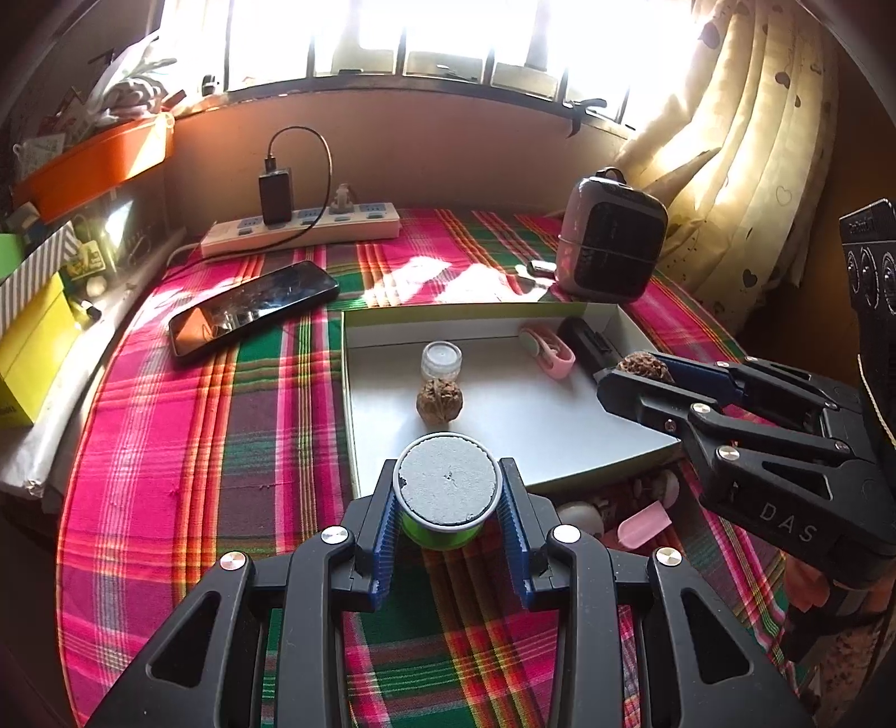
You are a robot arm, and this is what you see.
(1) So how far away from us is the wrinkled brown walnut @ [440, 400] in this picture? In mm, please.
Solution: About 199 millimeters.
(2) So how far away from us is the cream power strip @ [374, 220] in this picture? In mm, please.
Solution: About 379 millimeters.
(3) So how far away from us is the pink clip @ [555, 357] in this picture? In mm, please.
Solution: About 248 millimeters.
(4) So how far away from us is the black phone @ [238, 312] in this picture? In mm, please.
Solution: About 254 millimeters.
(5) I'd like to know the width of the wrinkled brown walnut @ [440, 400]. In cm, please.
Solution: I'd put it at 2.8 centimeters.
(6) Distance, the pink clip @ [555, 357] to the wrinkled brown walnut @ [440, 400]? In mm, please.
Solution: Just about 102 millimeters.
